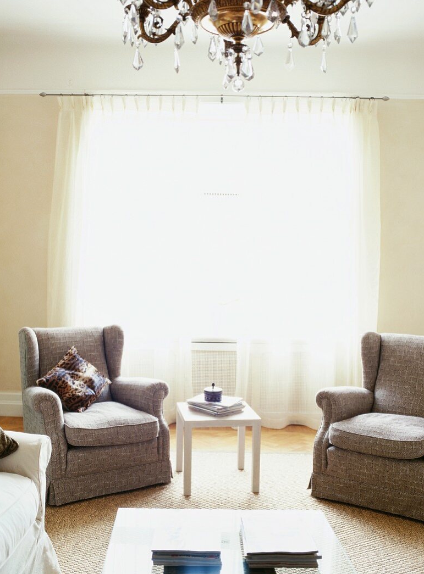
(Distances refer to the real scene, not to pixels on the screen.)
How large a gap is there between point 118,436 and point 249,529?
1279 millimetres

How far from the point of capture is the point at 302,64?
4.65 metres

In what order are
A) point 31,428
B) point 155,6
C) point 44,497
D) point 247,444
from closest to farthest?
point 155,6 < point 44,497 < point 31,428 < point 247,444

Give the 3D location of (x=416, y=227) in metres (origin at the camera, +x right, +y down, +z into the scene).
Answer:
(1.73, -0.50, 4.72)

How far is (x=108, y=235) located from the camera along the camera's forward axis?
466 centimetres

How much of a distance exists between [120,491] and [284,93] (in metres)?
3.33

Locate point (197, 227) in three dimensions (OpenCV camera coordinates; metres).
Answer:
(-0.12, -0.50, 4.74)

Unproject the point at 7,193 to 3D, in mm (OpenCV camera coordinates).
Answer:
(-1727, -794, 4719)

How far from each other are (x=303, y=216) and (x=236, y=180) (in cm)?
66

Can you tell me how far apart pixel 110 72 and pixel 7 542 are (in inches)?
151

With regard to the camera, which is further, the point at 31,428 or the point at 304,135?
the point at 304,135

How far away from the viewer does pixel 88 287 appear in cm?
464

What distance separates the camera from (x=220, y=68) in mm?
4656

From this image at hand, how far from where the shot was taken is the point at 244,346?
15.1 ft

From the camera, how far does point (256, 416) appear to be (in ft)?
10.8

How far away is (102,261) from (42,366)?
134 centimetres

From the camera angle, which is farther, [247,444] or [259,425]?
[247,444]

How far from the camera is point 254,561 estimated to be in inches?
72.4

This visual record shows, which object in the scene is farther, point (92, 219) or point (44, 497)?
point (92, 219)

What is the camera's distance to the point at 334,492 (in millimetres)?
3144

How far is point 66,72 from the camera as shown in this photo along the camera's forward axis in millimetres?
4641

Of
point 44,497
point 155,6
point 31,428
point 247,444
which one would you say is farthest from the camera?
point 247,444

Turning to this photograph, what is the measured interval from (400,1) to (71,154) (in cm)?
270
